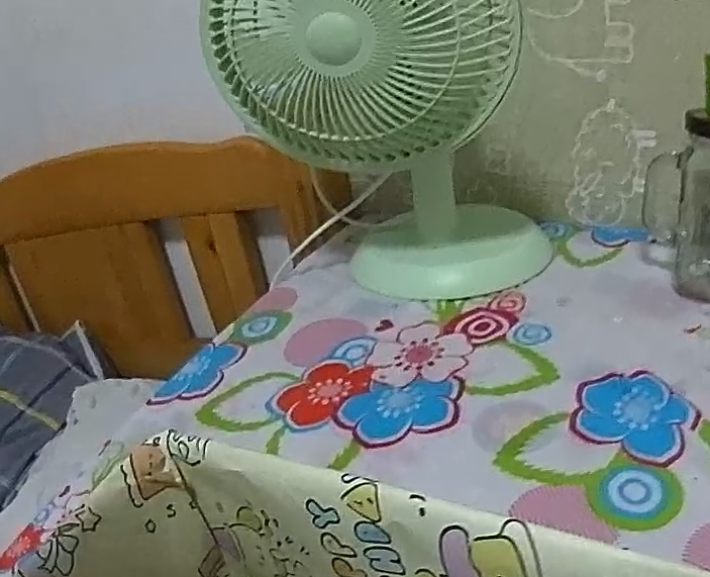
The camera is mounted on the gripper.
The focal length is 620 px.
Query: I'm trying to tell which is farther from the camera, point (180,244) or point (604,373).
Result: point (180,244)
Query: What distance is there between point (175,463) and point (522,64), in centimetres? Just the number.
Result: 49.2
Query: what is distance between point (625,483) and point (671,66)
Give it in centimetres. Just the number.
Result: 39.9
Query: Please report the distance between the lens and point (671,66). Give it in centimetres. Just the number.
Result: 48.8
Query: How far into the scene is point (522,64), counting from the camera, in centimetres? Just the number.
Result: 55.5
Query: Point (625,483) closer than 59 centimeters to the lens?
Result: Yes.
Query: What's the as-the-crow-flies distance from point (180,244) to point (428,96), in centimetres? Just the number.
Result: 54.7
